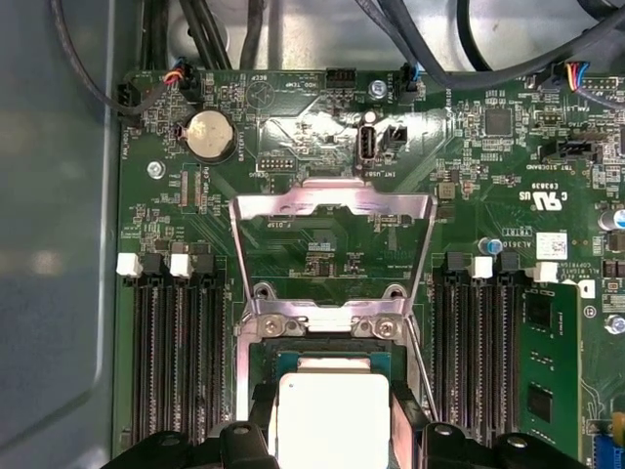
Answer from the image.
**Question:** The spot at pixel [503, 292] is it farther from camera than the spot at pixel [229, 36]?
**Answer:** no

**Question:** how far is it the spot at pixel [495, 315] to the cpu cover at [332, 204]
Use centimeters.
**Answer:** around 8.1cm

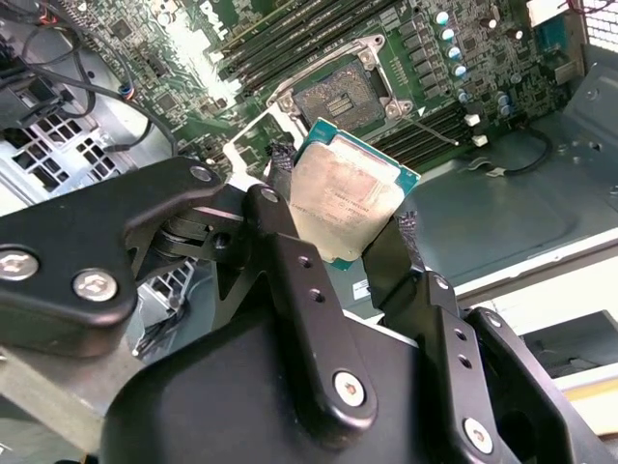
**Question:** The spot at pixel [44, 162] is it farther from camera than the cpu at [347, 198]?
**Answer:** yes

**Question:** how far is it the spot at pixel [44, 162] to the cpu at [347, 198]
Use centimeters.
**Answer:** around 25.9cm

